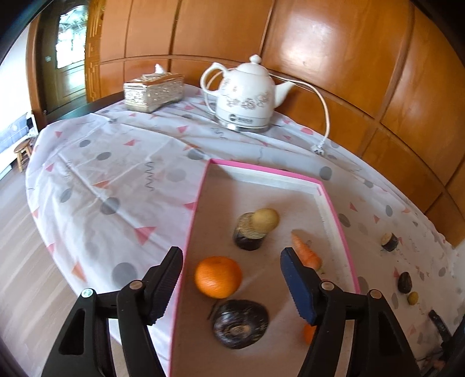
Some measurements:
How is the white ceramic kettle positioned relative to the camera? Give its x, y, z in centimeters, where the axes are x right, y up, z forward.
(3.6, 23.8, 34.2)
